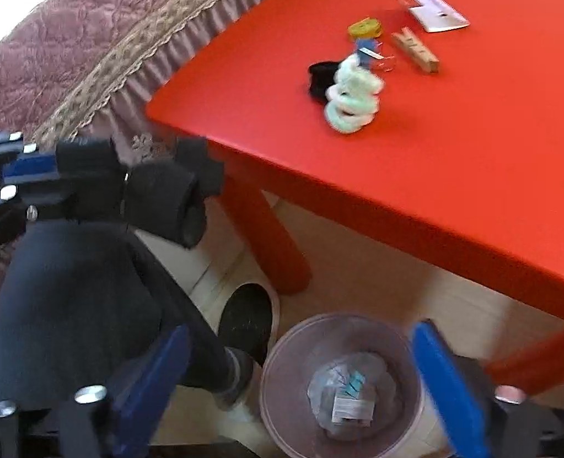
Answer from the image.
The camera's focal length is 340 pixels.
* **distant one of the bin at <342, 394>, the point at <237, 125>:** the bin at <342, 394>
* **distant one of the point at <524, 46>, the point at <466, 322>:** the point at <466, 322>
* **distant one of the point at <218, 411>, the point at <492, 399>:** the point at <218, 411>
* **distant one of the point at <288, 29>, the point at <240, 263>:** the point at <240, 263>
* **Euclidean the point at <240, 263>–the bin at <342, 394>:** 0.364 m
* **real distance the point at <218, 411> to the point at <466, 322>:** 0.515 m
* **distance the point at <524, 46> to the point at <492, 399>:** 0.306 m
